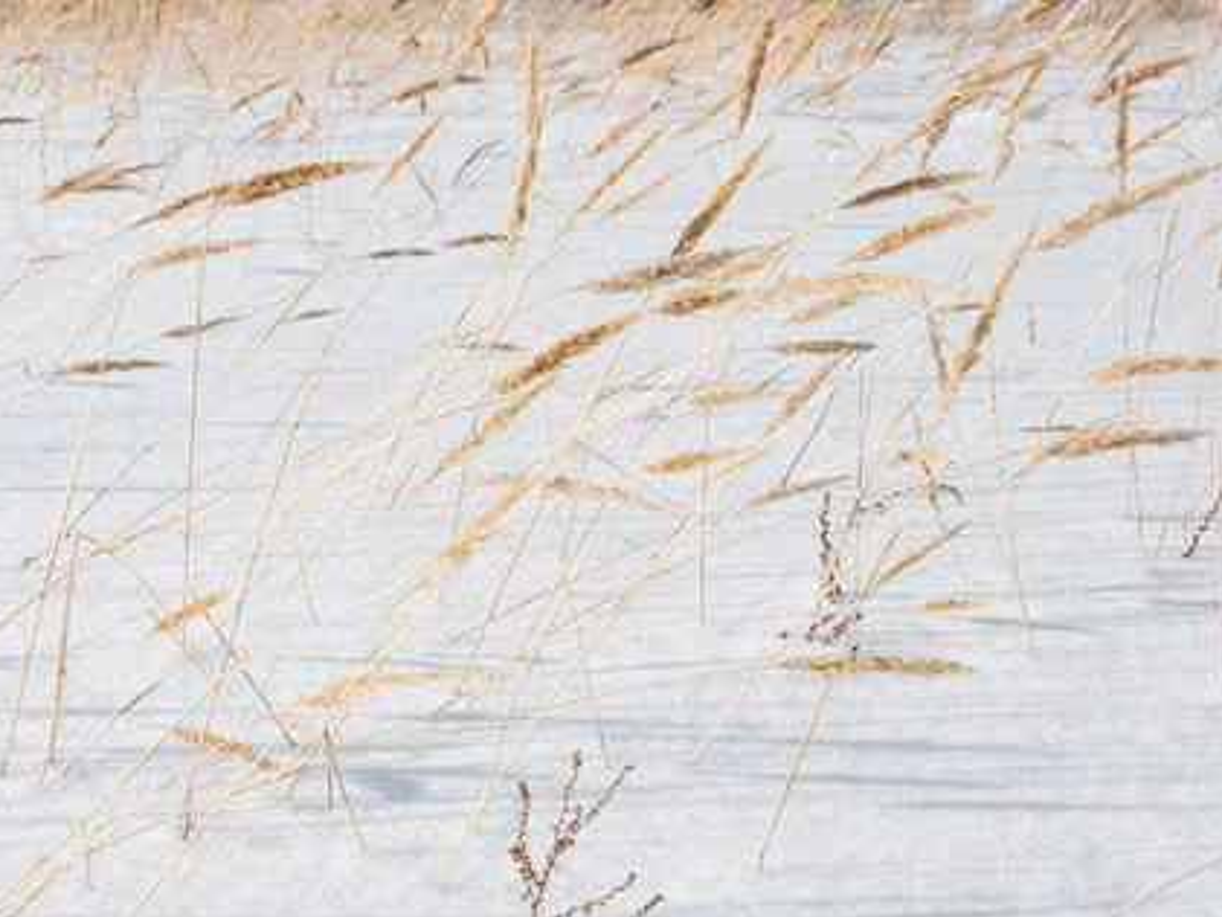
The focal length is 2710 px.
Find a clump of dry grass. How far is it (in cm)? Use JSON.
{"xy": [262, 187], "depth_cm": 197.3}
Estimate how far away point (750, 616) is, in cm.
234.8
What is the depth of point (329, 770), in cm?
201.6
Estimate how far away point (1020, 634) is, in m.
2.306
